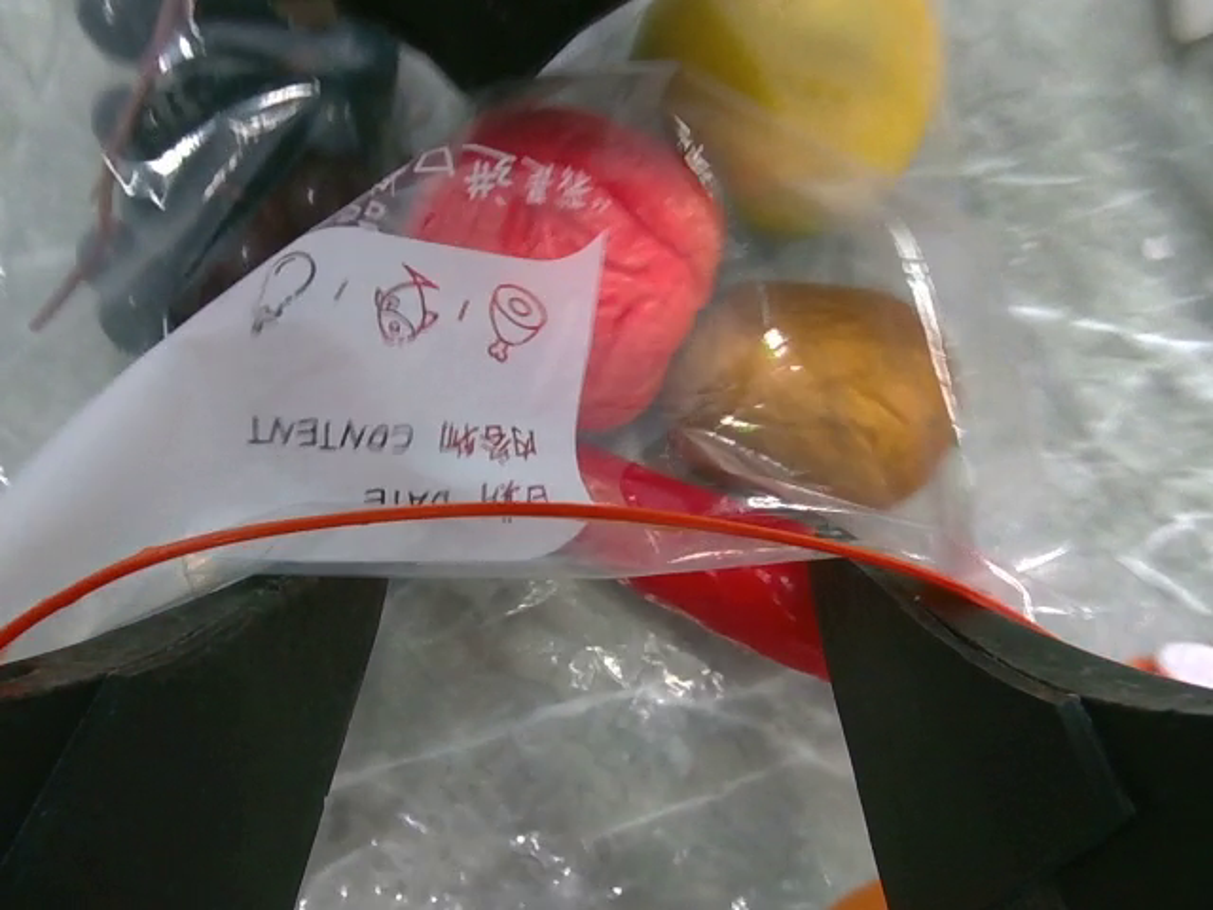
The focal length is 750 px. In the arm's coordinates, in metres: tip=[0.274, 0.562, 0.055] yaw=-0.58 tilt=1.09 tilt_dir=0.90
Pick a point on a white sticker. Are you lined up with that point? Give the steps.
White sticker: at (376, 368)
Spot straight below the gripper: (577, 556)
Error right in the image ≈ -0.038 m
Error up in the image ≈ 0.024 m
Image right, in the arm's axes = (cos(yaw), sin(yaw)) = (cos(-0.58), sin(-0.58)) = (0.836, -0.548)
Image up, in the arm's axes = (-sin(yaw), cos(yaw)) = (0.548, 0.836)
Move = error right × image right + error up × image up = -0.038 × (0.836, -0.548) + 0.024 × (0.548, 0.836) = (-0.019, 0.041) m
New position = tip + move = (0.274, 0.562) + (-0.019, 0.041) = (0.255, 0.603) m
Distance to move = √((-0.019)² + 0.041²) = 0.045 m
Lined up (within 0.02 m)? 0.045 ≥ 0.02, so no
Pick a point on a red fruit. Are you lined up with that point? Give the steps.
Red fruit: at (620, 184)
Spot straight below the gripper: (577, 556)
Error right in the image ≈ 0.002 m
Error up in the image ≈ 0.067 m
Image right, in the arm's axes = (cos(yaw), sin(yaw)) = (cos(-0.58), sin(-0.58)) = (0.836, -0.548)
Image up, in the arm's axes = (-sin(yaw), cos(yaw)) = (0.548, 0.836)
Move = error right × image right + error up × image up = 0.002 × (0.836, -0.548) + 0.067 × (0.548, 0.836) = (0.038, 0.055) m
New position = tip + move = (0.274, 0.562) + (0.038, 0.055) = (0.312, 0.617) m
Distance to move = √(0.038² + 0.055²) = 0.067 m
Lined up (within 0.02 m)? 0.067 ≥ 0.02, so no
